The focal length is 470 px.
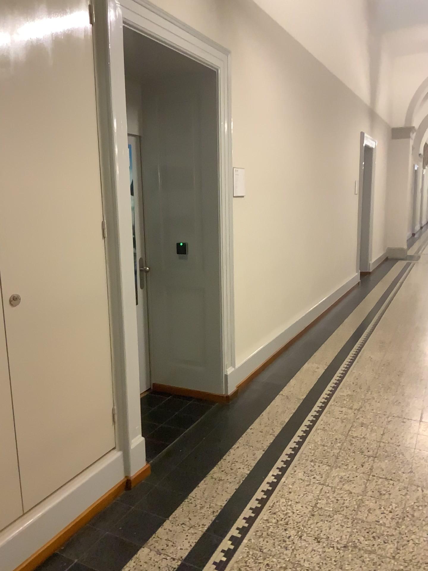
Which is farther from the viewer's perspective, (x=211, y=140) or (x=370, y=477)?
(x=211, y=140)

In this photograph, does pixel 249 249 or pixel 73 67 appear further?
pixel 249 249

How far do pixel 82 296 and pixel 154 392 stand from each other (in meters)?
1.80

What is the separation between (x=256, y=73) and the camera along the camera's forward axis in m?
3.84

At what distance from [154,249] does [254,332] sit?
3.87ft

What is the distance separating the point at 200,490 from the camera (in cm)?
247

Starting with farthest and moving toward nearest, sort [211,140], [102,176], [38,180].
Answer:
[211,140] > [102,176] > [38,180]

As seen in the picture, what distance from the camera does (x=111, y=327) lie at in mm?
2373

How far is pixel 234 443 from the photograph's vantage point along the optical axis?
2945mm

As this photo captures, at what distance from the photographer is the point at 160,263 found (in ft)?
12.0

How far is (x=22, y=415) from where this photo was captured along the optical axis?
1.90m

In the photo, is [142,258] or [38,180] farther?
[142,258]

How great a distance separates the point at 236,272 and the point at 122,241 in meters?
1.56

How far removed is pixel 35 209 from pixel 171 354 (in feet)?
6.81

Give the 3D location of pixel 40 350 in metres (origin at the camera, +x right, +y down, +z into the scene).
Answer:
(-0.72, 0.29, 1.97)

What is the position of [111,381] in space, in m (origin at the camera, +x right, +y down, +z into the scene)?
(-0.52, 0.52, 2.42)

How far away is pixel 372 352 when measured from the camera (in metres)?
4.53

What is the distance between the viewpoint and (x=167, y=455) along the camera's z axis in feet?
9.27

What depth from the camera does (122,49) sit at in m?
2.60

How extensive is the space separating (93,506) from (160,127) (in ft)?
8.19

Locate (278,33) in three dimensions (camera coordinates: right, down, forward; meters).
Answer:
(0.60, -2.25, 4.34)

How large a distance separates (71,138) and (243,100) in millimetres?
1965

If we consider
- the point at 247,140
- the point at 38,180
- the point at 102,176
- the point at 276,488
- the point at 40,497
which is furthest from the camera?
the point at 247,140
